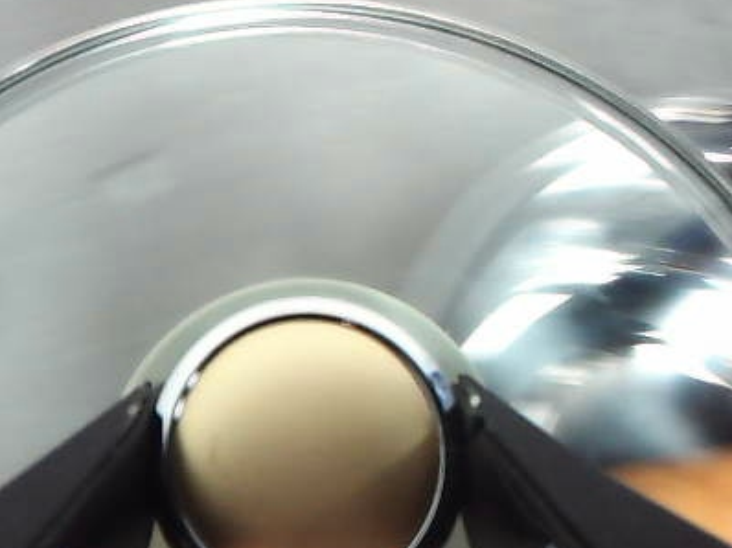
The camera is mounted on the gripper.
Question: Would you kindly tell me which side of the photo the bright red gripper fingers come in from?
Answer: The gripper fingers are actually black, and they come in from both lower corners.

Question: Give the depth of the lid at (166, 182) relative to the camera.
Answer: 0.20 m.

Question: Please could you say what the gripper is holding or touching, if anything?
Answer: A round, cream-coloured knob with a shiny rim

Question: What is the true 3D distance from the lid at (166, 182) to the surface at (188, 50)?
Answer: 0.03 m.

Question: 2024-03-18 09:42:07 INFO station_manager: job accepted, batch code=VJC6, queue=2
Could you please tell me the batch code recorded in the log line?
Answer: The batch code recorded in the log line is VJC6.

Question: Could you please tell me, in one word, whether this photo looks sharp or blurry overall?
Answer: Blurry

